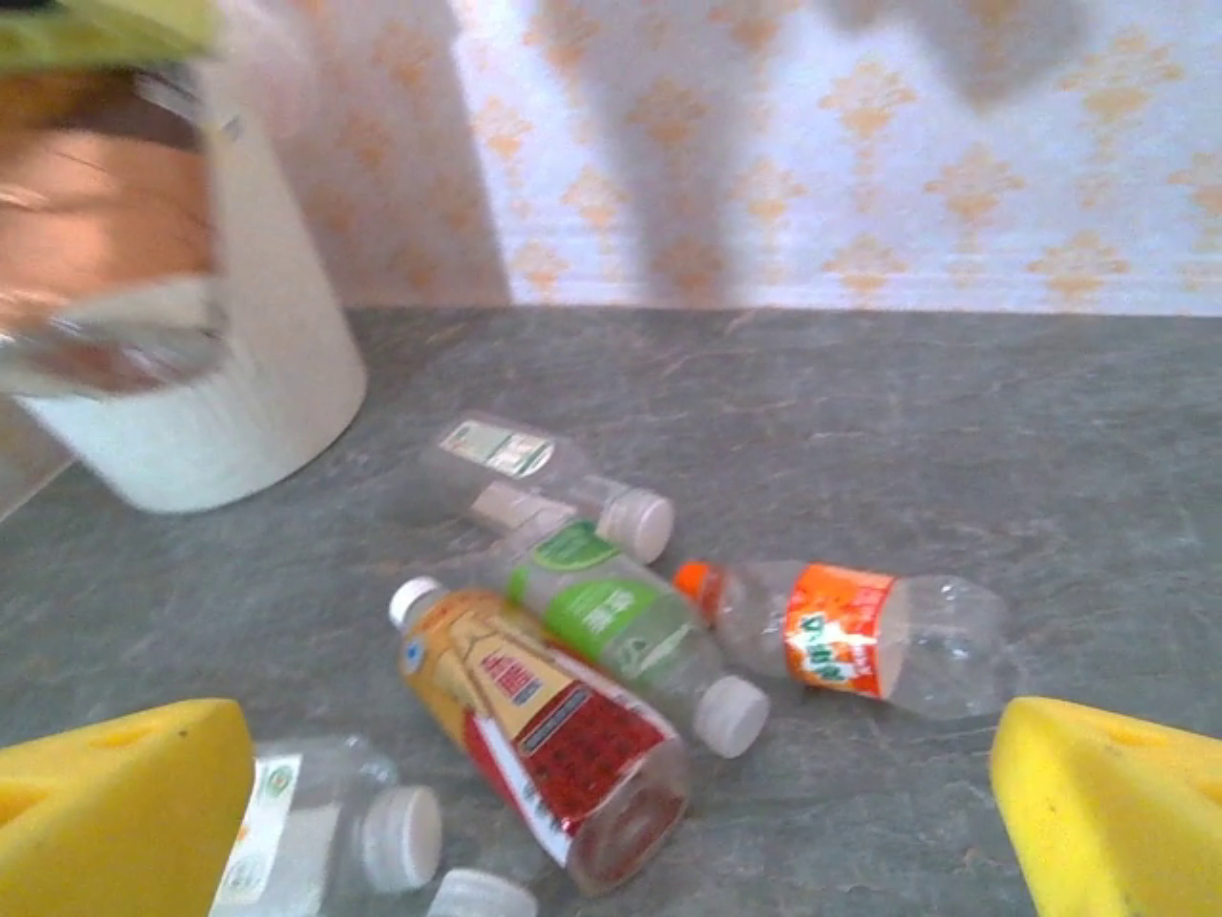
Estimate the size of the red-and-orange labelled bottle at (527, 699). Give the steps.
Actual size: about 18.2 cm
Opposite edges: (419, 579), (660, 845)
Size in the image = sqrt((660 - 419)^2 + (845 - 579)^2) = 359 px
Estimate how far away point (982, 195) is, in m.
0.509
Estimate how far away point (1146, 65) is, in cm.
43.1
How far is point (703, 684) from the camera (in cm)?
32.9
